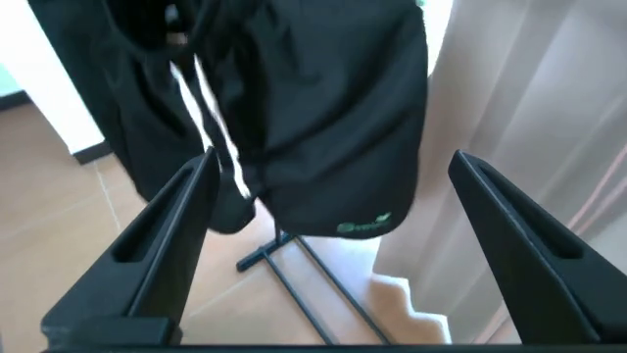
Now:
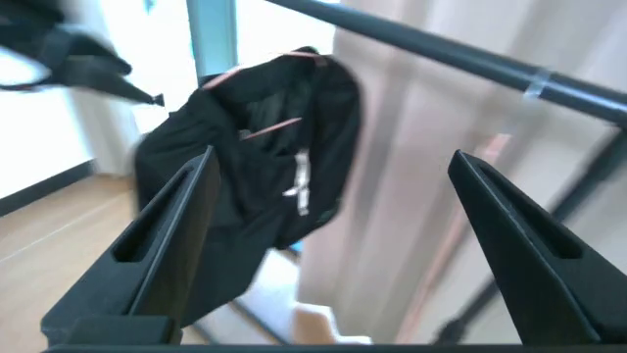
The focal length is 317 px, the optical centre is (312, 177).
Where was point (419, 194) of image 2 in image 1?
[545, 171]
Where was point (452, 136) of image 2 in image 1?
[615, 96]
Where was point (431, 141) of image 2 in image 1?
[579, 102]
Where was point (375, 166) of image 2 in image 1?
[491, 129]
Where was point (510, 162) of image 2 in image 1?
out of view
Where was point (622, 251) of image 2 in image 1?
out of view
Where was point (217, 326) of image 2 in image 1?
[293, 273]
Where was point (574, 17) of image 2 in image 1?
out of view
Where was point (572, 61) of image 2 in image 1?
out of view
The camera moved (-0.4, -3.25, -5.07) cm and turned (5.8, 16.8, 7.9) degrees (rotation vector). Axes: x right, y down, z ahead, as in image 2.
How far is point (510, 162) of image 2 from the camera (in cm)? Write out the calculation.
Same point in image 1: out of view, so can't triangulate
Depth ≈ 53.0 cm
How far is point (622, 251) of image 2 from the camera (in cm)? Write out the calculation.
Same point in image 1: out of view, so can't triangulate
Depth ≈ 48.2 cm
